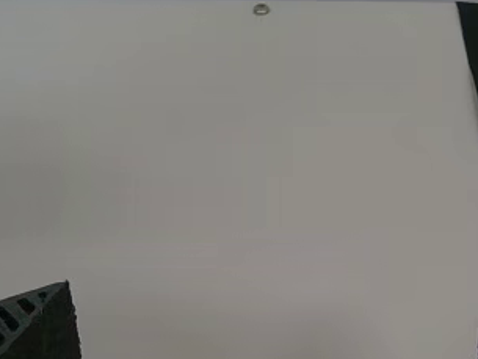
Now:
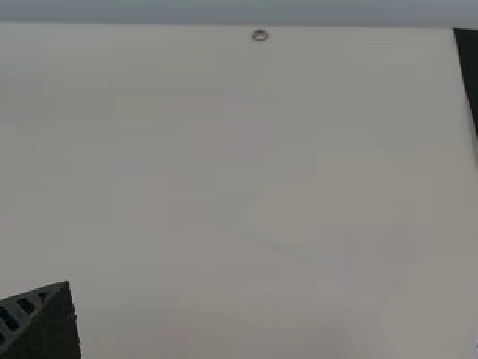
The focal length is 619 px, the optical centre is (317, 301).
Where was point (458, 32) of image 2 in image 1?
[461, 6]
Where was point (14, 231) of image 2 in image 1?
[15, 205]
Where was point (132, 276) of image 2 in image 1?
[134, 249]
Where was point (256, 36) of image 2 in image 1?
[257, 11]
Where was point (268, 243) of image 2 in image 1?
[271, 217]
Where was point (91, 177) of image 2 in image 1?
[92, 152]
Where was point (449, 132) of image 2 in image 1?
[452, 106]
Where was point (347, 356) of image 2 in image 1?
[351, 328]
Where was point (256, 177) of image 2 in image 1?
[258, 152]
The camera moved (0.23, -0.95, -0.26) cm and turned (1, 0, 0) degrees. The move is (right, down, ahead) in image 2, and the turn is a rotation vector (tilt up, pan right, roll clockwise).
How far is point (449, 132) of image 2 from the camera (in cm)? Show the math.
In image 1: (452, 106)
Lens distortion: small
Without the rotation = (452, 106) rotated by (-1, 0, 0) degrees = (451, 118)
Shift in y = 118 − 132 = -14 px
Pixels from centre = 118 − 301 = -183 px
Depth = (focal length × move down − pixels from centre × move ahead) / shift = (619 × (-0.95) − (-183) × (-0.26)) / (-14) = (-588.05 − 47.58) / (-14) = -635.63 / (-14) = 45.4 cm
